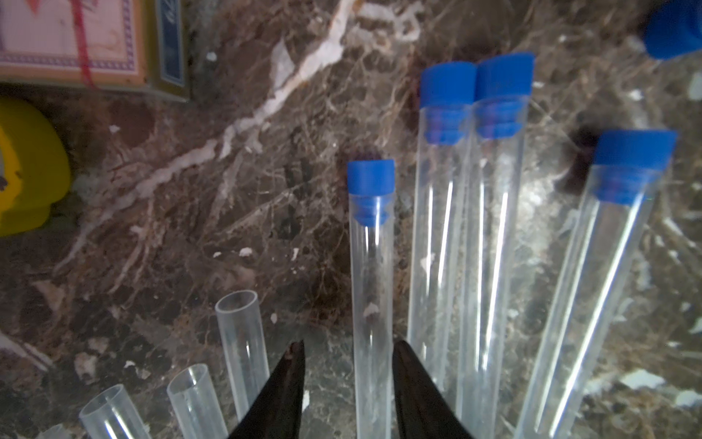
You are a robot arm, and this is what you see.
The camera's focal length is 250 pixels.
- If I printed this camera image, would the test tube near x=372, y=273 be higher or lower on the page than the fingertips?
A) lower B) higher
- B)
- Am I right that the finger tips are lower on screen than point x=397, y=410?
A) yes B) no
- B)
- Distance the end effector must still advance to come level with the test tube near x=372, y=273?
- 1.4 cm
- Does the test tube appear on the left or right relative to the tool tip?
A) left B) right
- B)
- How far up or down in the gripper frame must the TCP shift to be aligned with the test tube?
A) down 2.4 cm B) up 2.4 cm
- B)
